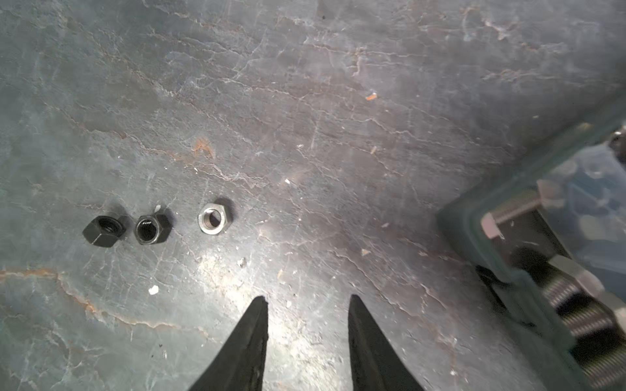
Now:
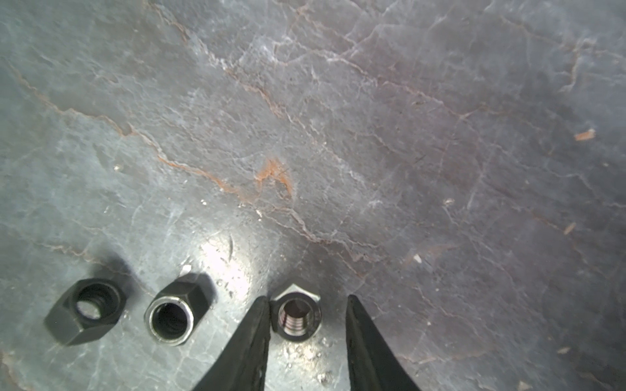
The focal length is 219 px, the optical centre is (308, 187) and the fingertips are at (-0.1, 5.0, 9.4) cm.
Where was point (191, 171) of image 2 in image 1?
[158, 152]
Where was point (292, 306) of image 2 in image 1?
[212, 217]
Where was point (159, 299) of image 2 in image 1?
[141, 218]
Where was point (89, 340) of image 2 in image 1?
[105, 246]
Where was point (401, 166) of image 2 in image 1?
[270, 130]
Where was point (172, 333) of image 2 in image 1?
[149, 236]
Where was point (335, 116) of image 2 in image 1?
[232, 110]
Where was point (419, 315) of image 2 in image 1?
[293, 215]
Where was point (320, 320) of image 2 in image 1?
[232, 222]
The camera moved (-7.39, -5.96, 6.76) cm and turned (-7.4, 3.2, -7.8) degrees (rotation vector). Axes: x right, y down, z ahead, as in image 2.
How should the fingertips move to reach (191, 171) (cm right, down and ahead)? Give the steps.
In image 1: (158, 152)
Lens distortion: small
Without the rotation = (158, 152) rotated by (7.4, -3.2, 7.8) degrees = (142, 97)
Disparity in y = 97 - 171 = -74 px
Pixels from centre = 97 - 187 = -90 px
Depth = (focal length * move down - pixels from centre * move ahead) / disparity = (219 * (-5.96) - (-90) * 6.76) / (-74) = (-1305.24 - (-608.4)) / (-74) = -696.84 / (-74) = 9.4 cm
Right of the camera = (x - centre x) * depth / focal length = (191 - 308) * 9.4 / 219 = -5.0 cm
Down from the camera = (y - centre y) * depth / focal length = (171 - 187) * 9.4 / 219 = -0.7 cm
From the fingertips = (right, down, depth) - fingertips = (-5.0, -0.7, 9.4) - (-0.1, 5.0, 9.4) = (-4.9, -5.7, 0.0) cm
Is that point where the fingertips would close? no
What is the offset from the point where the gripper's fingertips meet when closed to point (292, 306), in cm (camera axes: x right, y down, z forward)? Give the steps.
In image 1: (212, 217)
Lens distortion: small
Without the rotation = (212, 217) rotated by (7.4, -3.2, 7.8) degrees = (196, 175)
Disparity in y = 175 - 306 = -131 px
Pixels from centre = 175 - 187 = -12 px
Depth = (focal length * move down - pixels from centre * move ahead) / disparity = (219 * (-5.96) - (-12) * 6.76) / (-131) = (-1305.24 - (-81.12)) / (-131) = -1224.12 / (-131) = 9.3 cm
Right of the camera: about -0.7 cm
Down from the camera: about 4.8 cm
From the fingertips = (right, down, depth) - fingertips = (-0.7, 4.8, 9.3) - (-0.1, 5.0, 9.4) = (-0.6, -0.2, -0.1) cm
Is that point where the fingertips would close? yes
